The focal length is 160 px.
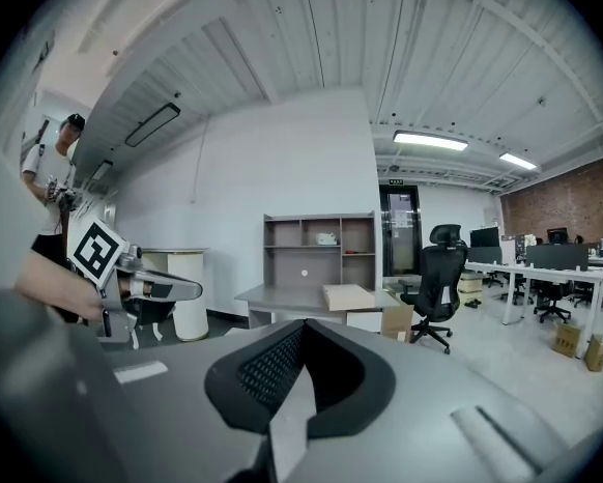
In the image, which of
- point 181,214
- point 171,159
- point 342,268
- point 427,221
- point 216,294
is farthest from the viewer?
point 427,221

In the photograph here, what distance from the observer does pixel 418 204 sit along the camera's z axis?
3320 mm

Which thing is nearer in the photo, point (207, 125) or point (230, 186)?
point (230, 186)

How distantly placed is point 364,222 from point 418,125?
2089mm

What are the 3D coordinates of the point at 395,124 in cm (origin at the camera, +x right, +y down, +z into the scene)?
(138.4, -175.8, 180.5)

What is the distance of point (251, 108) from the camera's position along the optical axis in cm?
151.8

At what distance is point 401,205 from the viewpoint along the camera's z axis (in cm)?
350.0

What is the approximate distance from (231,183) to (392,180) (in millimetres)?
3106

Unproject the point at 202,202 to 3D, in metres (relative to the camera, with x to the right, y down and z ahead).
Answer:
(-1.102, -0.435, 1.565)

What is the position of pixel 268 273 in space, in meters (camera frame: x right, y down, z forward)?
(-0.278, 0.268, 1.299)

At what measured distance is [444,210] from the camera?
3106 millimetres

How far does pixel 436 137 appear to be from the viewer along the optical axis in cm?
138.9

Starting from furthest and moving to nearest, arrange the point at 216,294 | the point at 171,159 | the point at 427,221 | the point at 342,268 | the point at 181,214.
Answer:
the point at 427,221 > the point at 171,159 > the point at 181,214 > the point at 216,294 > the point at 342,268

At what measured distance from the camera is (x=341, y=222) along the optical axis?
1122 millimetres

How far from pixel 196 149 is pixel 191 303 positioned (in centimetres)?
185.2

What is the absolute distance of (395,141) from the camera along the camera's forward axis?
5.428ft

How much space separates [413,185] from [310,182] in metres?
3.65

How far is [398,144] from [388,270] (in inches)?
109.25

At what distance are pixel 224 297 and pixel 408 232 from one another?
159.68 inches

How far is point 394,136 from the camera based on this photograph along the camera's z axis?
1587 mm

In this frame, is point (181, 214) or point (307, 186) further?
point (181, 214)

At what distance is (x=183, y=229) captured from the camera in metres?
1.62

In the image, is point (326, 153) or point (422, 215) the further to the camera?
point (422, 215)
